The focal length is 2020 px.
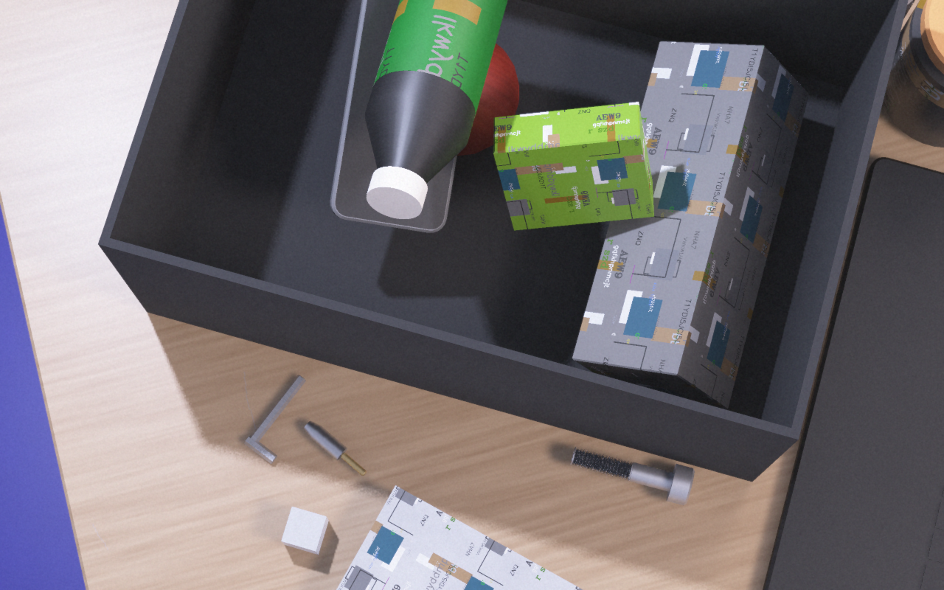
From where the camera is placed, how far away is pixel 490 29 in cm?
110.3

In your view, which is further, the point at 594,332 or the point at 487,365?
the point at 594,332

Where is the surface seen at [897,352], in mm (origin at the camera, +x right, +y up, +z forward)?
(256, -34, 1216)

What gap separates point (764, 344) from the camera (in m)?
1.226

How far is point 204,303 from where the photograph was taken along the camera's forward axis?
3.760 ft

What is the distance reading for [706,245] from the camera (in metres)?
1.143

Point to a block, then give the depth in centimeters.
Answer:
(304, 530), 118.1 centimeters

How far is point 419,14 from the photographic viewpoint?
1089 millimetres

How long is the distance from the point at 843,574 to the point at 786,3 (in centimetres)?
33.4

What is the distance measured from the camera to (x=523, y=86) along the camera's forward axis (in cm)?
126.1

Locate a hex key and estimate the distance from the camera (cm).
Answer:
[271,419], 121.1 cm

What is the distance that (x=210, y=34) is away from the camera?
46.12 inches

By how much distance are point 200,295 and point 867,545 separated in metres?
0.416

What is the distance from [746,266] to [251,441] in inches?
12.26

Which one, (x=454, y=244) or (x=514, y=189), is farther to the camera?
(x=454, y=244)

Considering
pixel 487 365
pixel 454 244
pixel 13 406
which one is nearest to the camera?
pixel 487 365

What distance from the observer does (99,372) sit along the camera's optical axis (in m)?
1.223

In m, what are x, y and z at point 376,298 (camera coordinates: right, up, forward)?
(-0.058, -0.002, 1.230)

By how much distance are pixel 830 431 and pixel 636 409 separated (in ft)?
0.561
